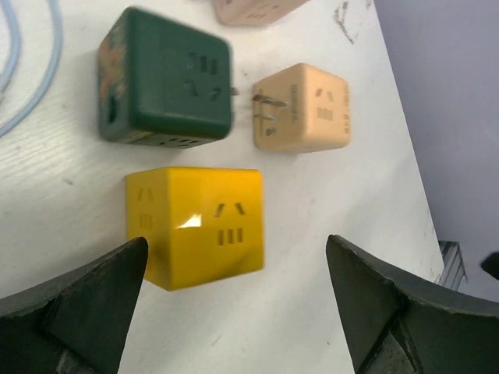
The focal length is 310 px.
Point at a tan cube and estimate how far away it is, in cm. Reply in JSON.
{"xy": [302, 101], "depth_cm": 21.0}
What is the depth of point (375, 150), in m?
0.383
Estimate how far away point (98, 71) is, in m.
0.167
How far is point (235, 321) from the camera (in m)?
0.233
